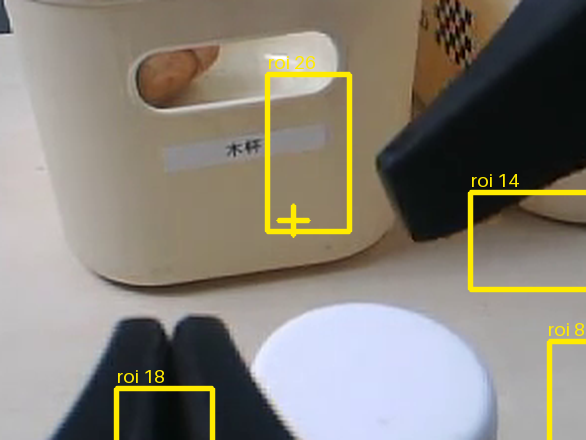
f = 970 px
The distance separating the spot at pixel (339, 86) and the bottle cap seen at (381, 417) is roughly 23.0 cm.
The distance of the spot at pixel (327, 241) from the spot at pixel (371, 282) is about 2.6 cm.
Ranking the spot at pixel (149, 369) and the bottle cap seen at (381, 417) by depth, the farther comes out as the bottle cap seen at (381, 417).
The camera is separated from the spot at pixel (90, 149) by 39.6 cm.
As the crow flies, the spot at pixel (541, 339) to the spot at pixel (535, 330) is 0.6 cm.
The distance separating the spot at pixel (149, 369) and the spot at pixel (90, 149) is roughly 30.7 cm.
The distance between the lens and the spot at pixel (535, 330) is 42.1 cm.
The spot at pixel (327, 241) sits 44.8 cm from the camera.
